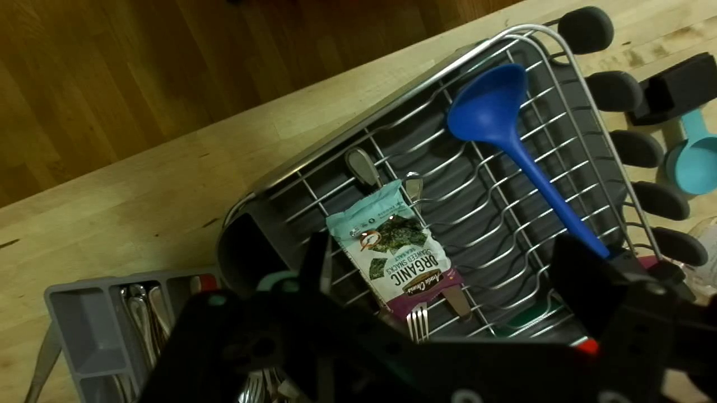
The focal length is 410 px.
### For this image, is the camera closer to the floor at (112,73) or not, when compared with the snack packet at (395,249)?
no

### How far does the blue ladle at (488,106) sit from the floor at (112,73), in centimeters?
roughly 142.3 cm

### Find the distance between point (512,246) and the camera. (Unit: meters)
Around 0.495 m.

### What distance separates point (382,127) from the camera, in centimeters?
I'd say 43.6 cm.

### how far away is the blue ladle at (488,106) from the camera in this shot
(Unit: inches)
Looks like 16.5 in.

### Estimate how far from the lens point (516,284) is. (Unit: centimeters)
Approximately 50.7 cm.

